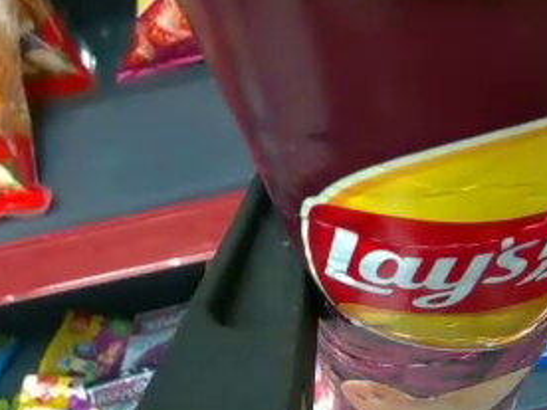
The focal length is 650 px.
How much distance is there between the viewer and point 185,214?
1.325 feet

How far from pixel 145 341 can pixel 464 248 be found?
83.5cm

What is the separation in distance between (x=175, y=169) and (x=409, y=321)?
361 mm

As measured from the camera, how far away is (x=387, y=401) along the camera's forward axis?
0.106 meters

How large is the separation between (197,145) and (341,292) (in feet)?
1.221

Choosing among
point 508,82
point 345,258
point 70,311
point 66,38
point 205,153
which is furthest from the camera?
point 70,311

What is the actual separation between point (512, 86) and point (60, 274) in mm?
411

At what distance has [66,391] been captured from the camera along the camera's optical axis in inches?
32.34

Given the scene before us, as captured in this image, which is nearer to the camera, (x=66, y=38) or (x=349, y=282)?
(x=349, y=282)

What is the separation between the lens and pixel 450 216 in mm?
63

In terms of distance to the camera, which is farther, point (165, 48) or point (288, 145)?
point (165, 48)

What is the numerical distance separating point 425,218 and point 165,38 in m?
0.480

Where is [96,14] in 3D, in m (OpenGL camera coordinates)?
(-0.157, 0.173, -0.606)

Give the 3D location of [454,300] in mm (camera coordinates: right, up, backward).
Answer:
(22, -12, -77)

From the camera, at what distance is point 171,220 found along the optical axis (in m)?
0.406

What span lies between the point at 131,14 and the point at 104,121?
13.8cm

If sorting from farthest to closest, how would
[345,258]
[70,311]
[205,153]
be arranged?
[70,311]
[205,153]
[345,258]

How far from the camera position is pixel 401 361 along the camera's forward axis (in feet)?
0.306

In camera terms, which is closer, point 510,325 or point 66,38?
point 510,325

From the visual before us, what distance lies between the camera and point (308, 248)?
80mm

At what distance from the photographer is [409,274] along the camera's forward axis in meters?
0.073

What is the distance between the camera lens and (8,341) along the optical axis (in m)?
0.918

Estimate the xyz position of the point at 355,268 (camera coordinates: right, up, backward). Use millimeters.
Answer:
(10, -7, -76)
